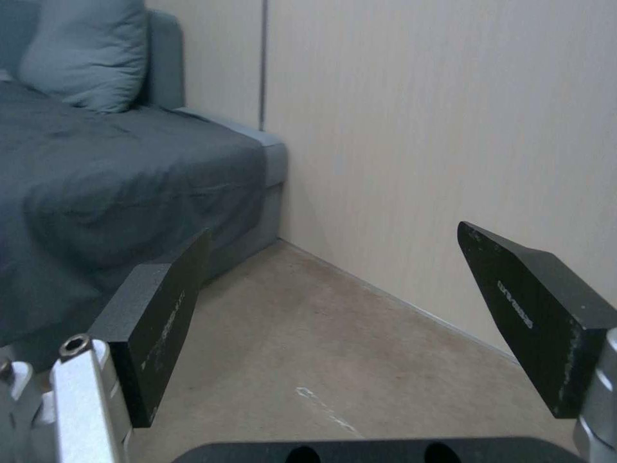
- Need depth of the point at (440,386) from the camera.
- Roughly 71.6 cm.
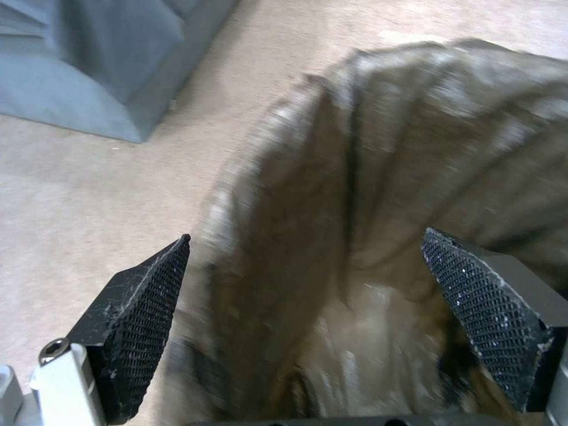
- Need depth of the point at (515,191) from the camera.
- Roughly 17.9 cm.
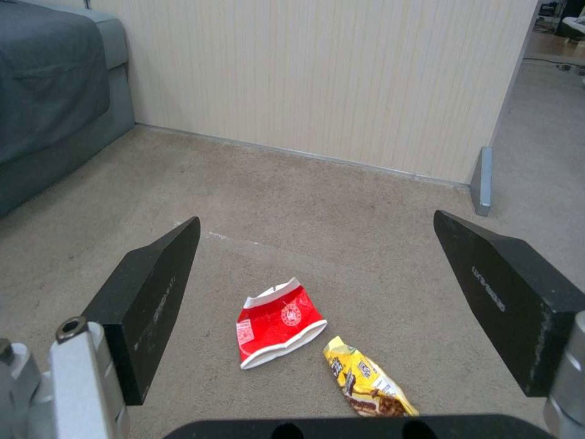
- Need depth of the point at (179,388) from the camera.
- Roughly 48.4 cm.
